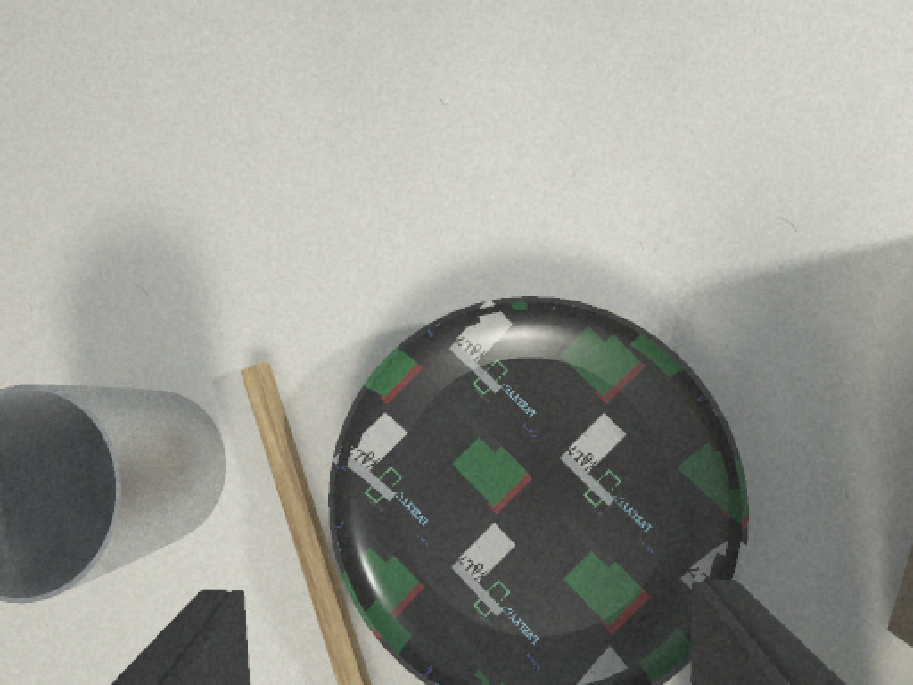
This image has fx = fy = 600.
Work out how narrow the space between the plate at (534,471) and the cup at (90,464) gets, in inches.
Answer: 2 in
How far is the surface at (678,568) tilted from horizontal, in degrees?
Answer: 23 degrees
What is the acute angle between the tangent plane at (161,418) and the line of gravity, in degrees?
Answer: 2 degrees
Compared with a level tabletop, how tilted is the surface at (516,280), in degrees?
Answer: 0 degrees
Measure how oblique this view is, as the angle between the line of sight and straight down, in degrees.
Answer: 9 degrees
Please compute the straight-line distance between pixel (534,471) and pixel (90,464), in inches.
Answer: 7 in
